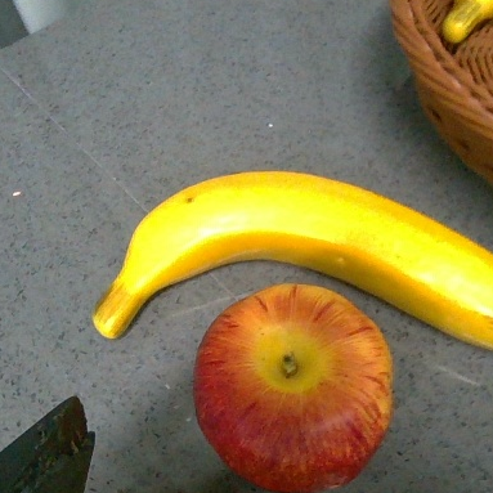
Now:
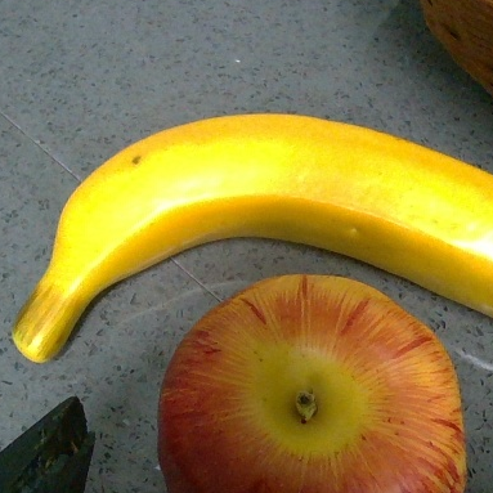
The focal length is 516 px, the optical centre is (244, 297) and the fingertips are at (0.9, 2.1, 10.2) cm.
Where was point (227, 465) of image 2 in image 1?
[235, 392]
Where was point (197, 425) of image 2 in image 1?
[219, 368]
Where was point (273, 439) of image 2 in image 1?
[266, 381]
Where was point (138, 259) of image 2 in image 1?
[185, 270]
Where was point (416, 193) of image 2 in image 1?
[386, 236]
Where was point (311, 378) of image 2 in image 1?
[293, 347]
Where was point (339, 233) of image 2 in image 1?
[331, 261]
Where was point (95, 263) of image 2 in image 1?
[155, 270]
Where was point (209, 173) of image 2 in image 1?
[240, 212]
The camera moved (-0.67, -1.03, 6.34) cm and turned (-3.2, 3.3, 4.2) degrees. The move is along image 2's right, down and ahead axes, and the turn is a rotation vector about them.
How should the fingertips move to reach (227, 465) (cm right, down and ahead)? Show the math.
In image 1: (235, 392)
Lens distortion: small
With the camera's turn undone = (235, 392) rotated by (3.2, -3.3, -4.2) degrees = (211, 364)
Parallax in y = 364 - 465 = -101 px
Pixels from centre = 364 - 297 = 67 px
Depth = (focal length × move down - pixels from centre × move ahead) / parallax = (516 × (-1.03) - 67 × 6.34) / (-101) = (-531.48 - 424.78) / (-101) = -956.26 / (-101) = 9.5 cm
Right of the camera = (x - centre x) × depth / focal length = (227 - 244) × 9.5 / 516 = -0.3 cm
Down from the camera = (y - centre y) × depth / focal length = (465 - 297) × 9.5 / 516 = 3.1 cm
Offset = (right, down, depth) - fingertips = (-0.3, 3.1, 9.5) - (0.9, 2.1, 10.2) = (-1.2, 1.0, -0.7) cm
Would closing now pinch that exact spot? yes
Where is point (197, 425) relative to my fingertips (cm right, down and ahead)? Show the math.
In image 1: (219, 368)
Lens distortion: small
With the camera's turn undone = (219, 368) rotated by (3.2, -3.3, -4.2) degrees = (194, 342)
Parallax in y = 342 - 425 = -83 px
Pixels from centre = 342 - 297 = 45 px
Depth = (focal length × move down - pixels from centre × move ahead) / parallax = (516 × (-1.03) - 45 × 6.34) / (-83) = (-531.48 - 285.3) / (-83) = -816.78 / (-83) = 9.8 cm
Right of the camera = (x - centre x) × depth / focal length = (197 - 244) × 9.8 / 516 = -0.9 cm
Down from the camera = (y - centre y) × depth / focal length = (425 - 297) × 9.8 / 516 = 2.4 cm
Offset = (right, down, depth) - fingertips = (-0.9, 2.4, 9.8) - (0.9, 2.1, 10.2) = (-1.8, 0.3, -0.4) cm
Would closing now pinch that exact spot? yes
